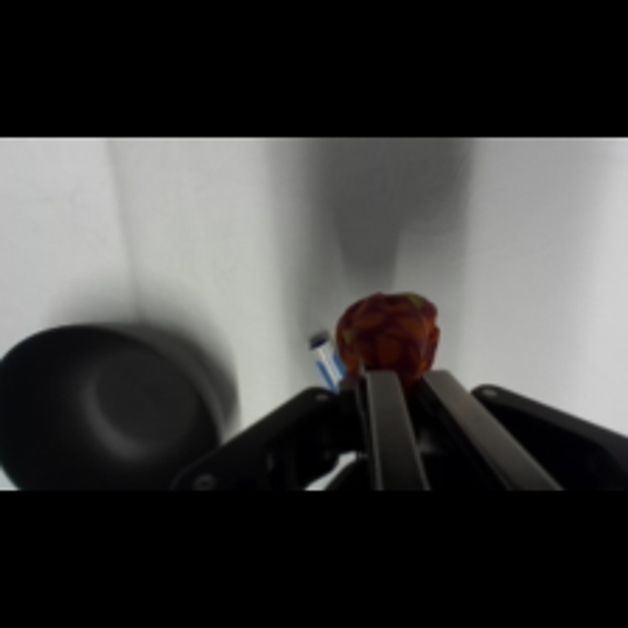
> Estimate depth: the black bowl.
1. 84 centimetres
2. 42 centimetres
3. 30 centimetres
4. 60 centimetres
3
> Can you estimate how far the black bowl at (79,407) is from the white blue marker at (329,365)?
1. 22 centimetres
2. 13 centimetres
1
